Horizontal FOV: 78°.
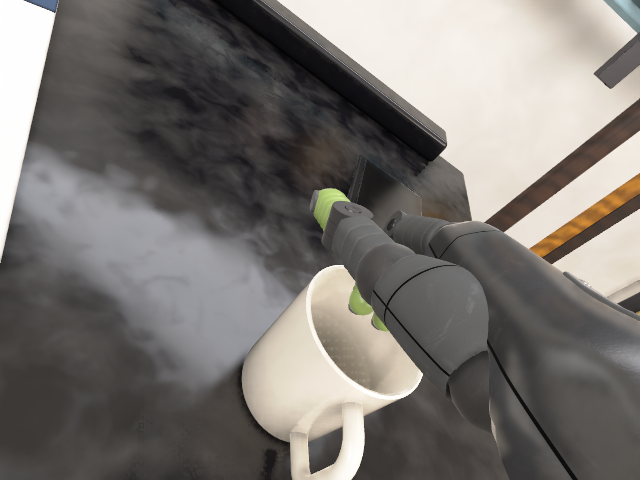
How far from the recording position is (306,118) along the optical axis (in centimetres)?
57.6

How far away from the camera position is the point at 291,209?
421mm

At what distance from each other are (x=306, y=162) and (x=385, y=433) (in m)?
0.322

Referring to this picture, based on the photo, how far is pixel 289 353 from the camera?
22.0 cm

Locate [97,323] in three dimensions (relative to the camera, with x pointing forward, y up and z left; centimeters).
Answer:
(24.1, -5.1, 13.7)

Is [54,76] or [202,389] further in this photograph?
[54,76]

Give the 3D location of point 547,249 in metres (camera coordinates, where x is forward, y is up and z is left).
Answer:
(1.188, -0.029, -0.689)

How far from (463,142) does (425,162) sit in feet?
5.037

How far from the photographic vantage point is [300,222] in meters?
0.415

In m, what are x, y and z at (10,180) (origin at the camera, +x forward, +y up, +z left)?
(0.259, 0.039, 0.204)

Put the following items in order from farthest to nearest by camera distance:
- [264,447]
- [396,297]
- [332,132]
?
[332,132]
[264,447]
[396,297]

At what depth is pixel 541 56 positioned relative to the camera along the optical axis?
1.803m

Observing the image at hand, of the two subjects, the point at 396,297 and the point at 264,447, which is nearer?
the point at 396,297

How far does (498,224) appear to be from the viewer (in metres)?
1.037

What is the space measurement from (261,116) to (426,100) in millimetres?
1728

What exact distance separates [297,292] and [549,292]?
273mm

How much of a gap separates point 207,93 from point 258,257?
0.787ft

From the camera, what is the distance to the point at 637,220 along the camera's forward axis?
2183 mm

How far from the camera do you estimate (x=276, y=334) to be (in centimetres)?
23.7

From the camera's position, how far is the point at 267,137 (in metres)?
0.484

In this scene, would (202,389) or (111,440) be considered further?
(202,389)

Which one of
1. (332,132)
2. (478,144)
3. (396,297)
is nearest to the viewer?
(396,297)

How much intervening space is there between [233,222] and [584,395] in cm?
32.2
